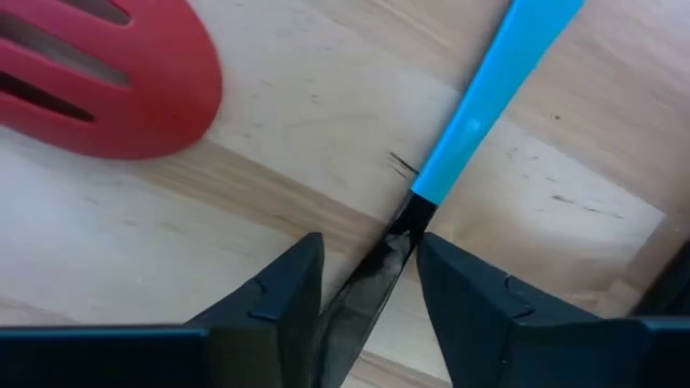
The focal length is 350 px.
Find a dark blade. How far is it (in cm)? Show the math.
Location: (394, 243)
Edge pixels: (347, 281), (386, 302)
Size in the image = √((386 − 347)² + (302 − 281)²) = 44 px
Physical size ≈ 1.3 cm
Distance from the camera = focal length × physical size / size in the image = 350 × 1.3 / 44 = 10.3 cm
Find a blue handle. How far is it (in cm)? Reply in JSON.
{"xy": [491, 87], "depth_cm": 8.8}
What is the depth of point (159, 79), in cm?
8.0
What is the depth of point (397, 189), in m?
0.096
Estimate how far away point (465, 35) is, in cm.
8.6
